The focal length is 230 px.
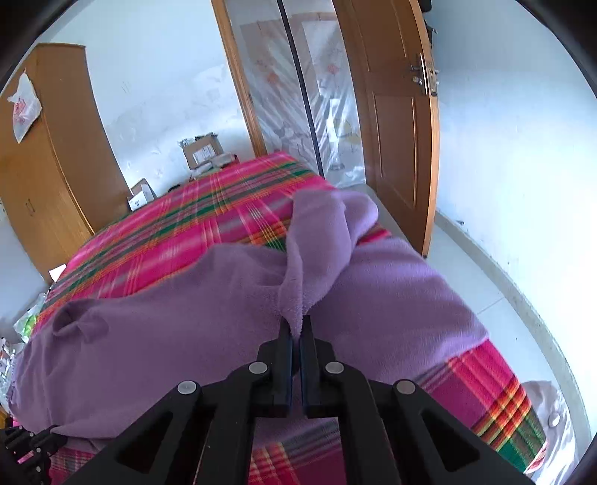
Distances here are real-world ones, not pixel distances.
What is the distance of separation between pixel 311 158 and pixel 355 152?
38.3 cm

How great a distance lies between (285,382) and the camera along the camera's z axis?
7.6 centimetres

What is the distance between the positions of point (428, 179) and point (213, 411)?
104.9 centimetres

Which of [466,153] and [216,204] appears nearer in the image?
[216,204]

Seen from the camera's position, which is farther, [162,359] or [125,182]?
[125,182]

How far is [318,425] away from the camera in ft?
0.353

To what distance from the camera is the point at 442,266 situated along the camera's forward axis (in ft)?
3.315

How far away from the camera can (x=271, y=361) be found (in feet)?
0.290

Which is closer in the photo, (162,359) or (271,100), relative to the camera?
(162,359)

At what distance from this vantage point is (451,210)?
110.9 cm

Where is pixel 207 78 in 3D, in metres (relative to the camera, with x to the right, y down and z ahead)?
(-0.530, -1.086, 0.959)

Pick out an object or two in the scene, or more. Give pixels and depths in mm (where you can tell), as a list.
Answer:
- bed stand cardboard boxes (203, 151): 1141 mm
- open wooden door (394, 112): 912 mm
- wooden wardrobe (41, 164)

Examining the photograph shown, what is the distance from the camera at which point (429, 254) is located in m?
1.097

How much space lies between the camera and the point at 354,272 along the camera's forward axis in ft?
0.614

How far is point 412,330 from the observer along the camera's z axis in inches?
5.37

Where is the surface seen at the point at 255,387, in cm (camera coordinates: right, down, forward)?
(-1.5, 4.5, 7.2)

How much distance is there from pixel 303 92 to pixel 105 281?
1.692 metres

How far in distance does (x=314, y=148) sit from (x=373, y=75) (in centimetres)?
79.1
